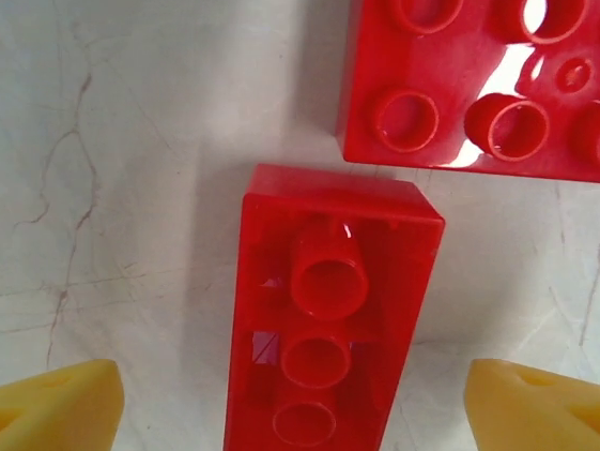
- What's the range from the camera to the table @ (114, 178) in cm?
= 8.7
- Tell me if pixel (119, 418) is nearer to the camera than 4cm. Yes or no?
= No.
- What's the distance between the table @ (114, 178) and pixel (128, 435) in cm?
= 7.6
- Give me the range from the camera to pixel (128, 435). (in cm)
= 11.7
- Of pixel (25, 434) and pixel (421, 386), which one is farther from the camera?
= pixel (421, 386)
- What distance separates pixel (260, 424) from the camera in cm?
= 8.3
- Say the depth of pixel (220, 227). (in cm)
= 9.1
